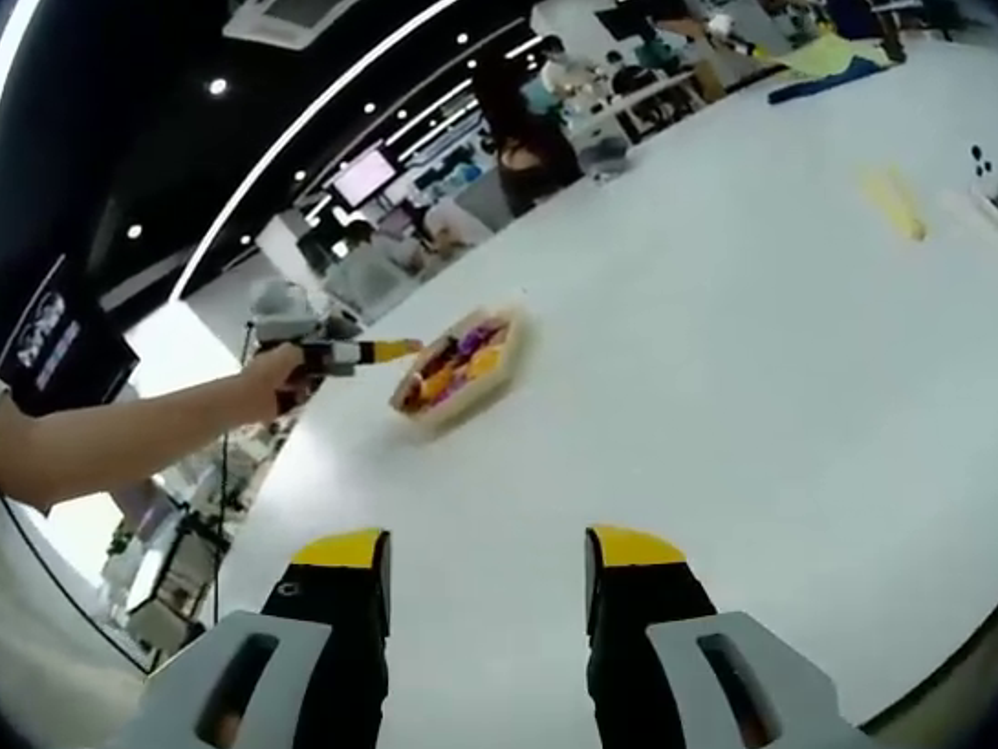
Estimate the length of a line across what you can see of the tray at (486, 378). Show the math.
True span ≈ 20.1 cm
Edges: (403, 415), (524, 320)
Apparent span = √((524 − 403)² + (415 − 320)²) = 154 px
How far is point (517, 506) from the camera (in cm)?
27.3
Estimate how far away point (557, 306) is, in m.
0.488
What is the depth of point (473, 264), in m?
1.001
